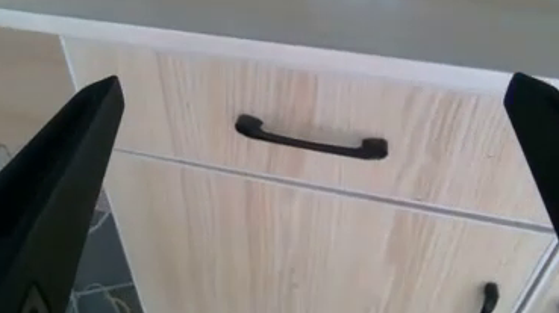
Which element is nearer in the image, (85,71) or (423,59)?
(423,59)

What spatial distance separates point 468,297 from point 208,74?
1.178ft

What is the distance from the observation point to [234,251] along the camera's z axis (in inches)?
22.28

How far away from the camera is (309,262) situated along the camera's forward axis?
549 mm

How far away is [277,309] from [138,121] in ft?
1.014

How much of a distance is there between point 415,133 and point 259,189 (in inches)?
6.31

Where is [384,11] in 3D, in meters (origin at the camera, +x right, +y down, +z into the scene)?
(0.086, -0.120, 0.404)

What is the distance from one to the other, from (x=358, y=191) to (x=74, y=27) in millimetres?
276

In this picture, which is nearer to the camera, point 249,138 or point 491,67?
point 491,67

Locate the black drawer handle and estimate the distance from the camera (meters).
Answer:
(311, 138), 0.421 meters

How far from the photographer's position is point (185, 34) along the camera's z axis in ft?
1.239

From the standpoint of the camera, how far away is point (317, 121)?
406 mm

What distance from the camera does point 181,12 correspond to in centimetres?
40.2

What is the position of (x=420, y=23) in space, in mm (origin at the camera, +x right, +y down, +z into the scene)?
(112, -106, 391)

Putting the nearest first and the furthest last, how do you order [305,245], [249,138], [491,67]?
[491,67] < [249,138] < [305,245]

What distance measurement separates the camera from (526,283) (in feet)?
1.646

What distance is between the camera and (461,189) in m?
0.430

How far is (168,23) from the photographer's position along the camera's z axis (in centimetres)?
39.0
